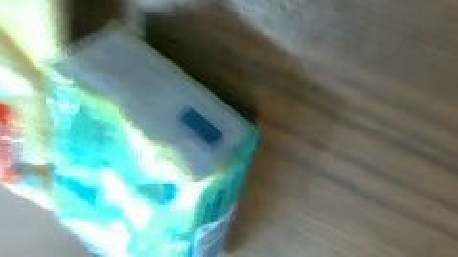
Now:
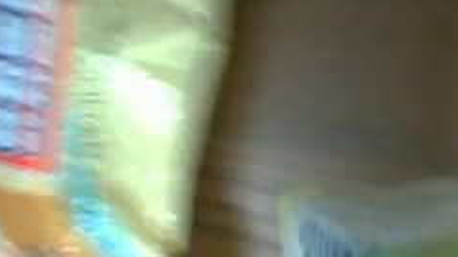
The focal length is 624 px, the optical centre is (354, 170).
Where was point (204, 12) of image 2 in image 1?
out of view
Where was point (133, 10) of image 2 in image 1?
out of view
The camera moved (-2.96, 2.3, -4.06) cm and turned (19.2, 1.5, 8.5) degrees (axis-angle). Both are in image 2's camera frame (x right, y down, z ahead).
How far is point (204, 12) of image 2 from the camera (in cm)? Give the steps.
Same point in image 1: out of view, so can't triangulate
Depth ≈ 17.9 cm
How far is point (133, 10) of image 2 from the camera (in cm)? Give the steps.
Same point in image 1: out of view, so can't triangulate
Depth ≈ 18.0 cm
